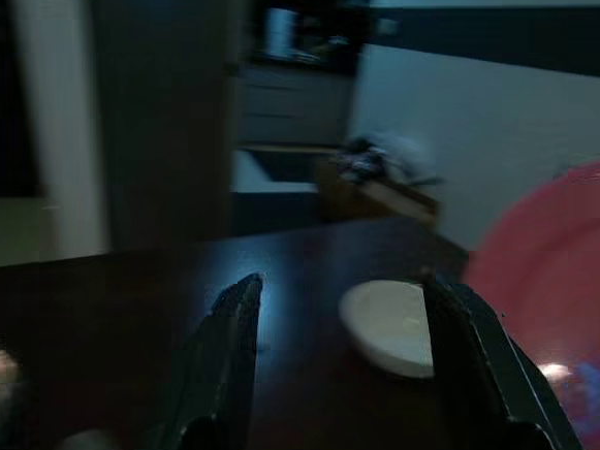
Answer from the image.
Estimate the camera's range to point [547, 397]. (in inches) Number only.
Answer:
2.6
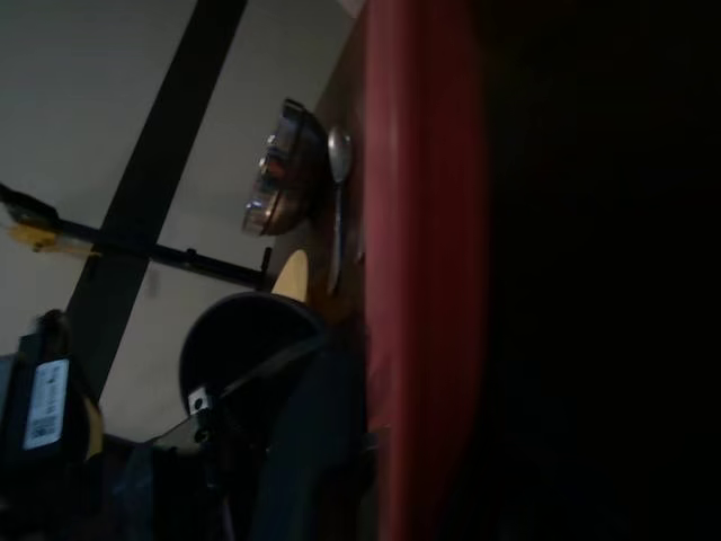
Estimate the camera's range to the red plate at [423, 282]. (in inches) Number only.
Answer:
3.4
